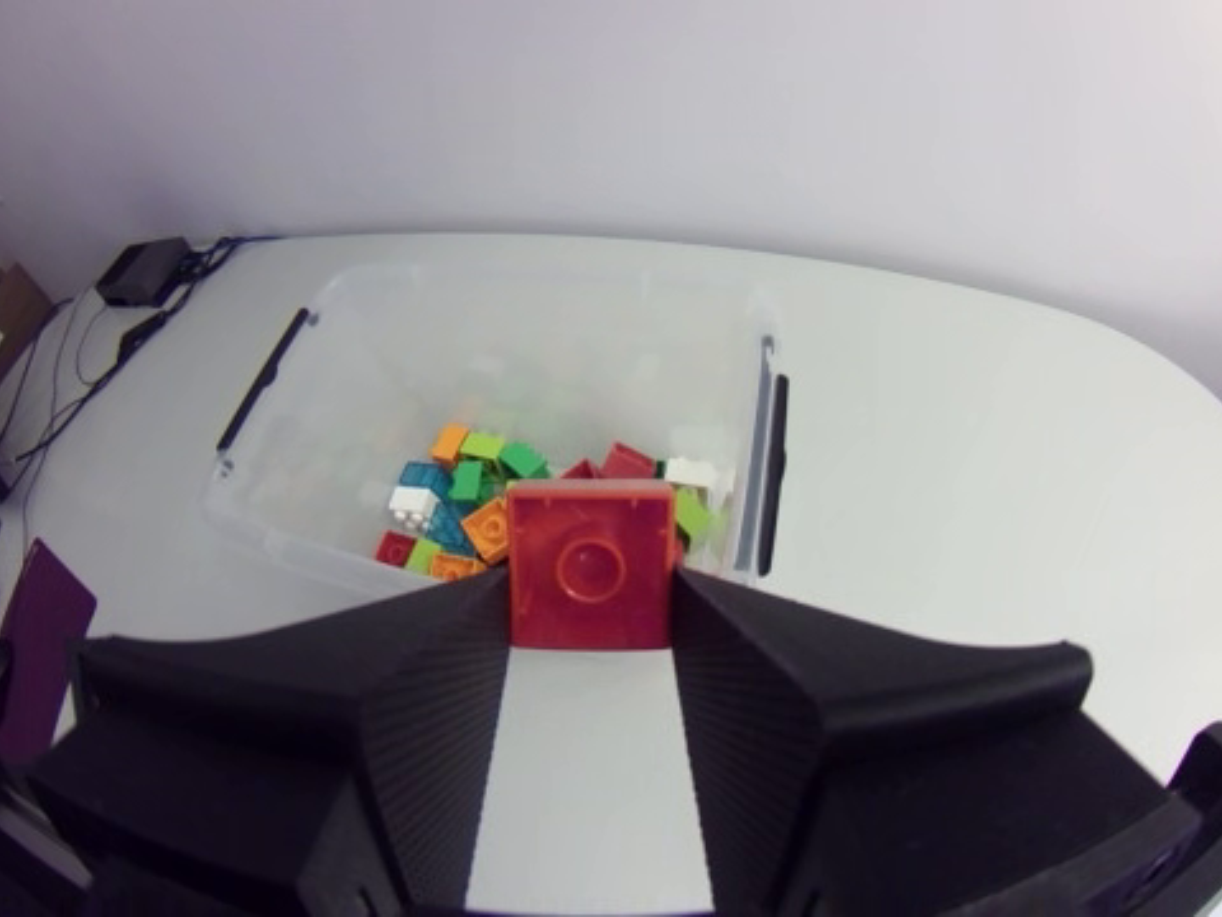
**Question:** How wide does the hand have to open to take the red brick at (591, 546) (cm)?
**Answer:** approximately 3.3 centimetres

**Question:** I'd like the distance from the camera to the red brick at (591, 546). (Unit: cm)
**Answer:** approximately 10.8 centimetres

